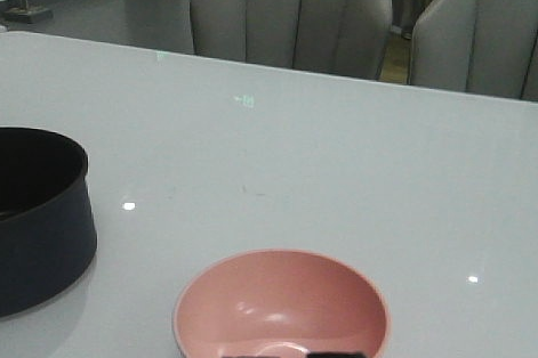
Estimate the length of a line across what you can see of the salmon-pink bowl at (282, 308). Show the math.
Actual span ≈ 13.2 cm
Edge pixels: (178, 304), (386, 333)
Apparent span = √((386 − 178)² + (333 − 304)²) = 210 px
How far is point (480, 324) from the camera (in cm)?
42.6
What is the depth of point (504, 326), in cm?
42.5
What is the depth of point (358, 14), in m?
1.03
